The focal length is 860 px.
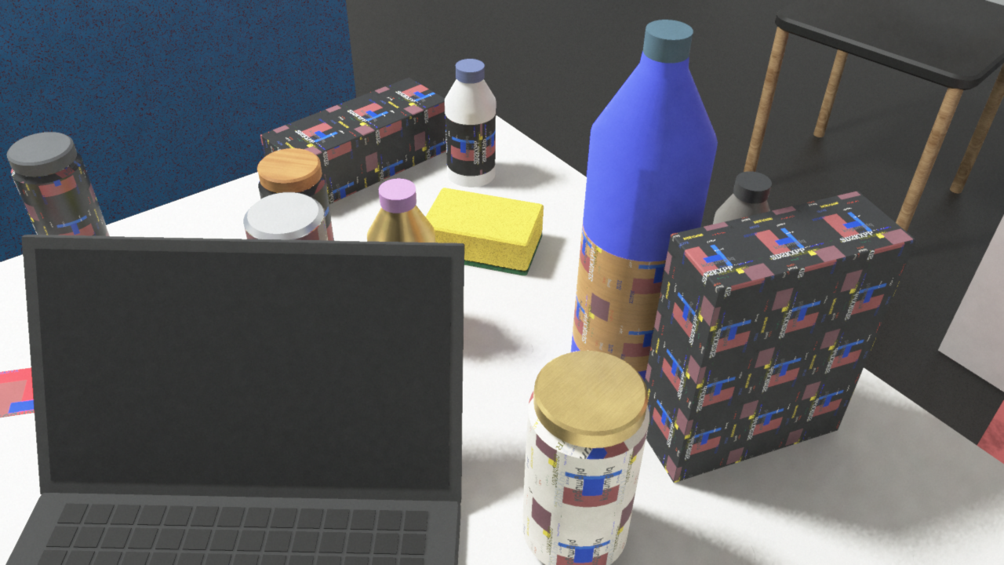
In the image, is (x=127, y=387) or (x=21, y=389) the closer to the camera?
(x=127, y=387)

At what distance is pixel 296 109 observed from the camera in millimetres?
1371

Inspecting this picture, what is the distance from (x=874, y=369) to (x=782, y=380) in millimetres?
1206

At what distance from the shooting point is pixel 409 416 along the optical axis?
0.621 meters

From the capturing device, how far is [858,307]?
599 millimetres

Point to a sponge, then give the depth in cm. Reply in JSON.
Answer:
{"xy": [489, 228], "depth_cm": 83.6}

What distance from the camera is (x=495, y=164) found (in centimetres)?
97.1

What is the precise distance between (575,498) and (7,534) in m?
0.413

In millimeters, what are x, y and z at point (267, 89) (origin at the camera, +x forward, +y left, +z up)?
(1321, 359, 297)

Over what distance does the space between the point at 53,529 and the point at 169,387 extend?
0.416 ft

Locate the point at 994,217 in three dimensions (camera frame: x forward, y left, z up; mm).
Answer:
(2091, -1197, 157)

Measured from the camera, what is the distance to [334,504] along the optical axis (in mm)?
628

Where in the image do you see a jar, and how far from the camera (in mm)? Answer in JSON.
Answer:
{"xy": [55, 186], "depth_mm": 774}

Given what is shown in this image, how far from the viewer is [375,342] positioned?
61.3 centimetres

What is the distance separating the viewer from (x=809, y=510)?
64.4 centimetres

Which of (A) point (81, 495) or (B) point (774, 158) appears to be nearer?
(A) point (81, 495)

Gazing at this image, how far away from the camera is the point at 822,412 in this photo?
674 mm

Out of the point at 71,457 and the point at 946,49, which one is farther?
the point at 946,49

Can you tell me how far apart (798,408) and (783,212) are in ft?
0.528
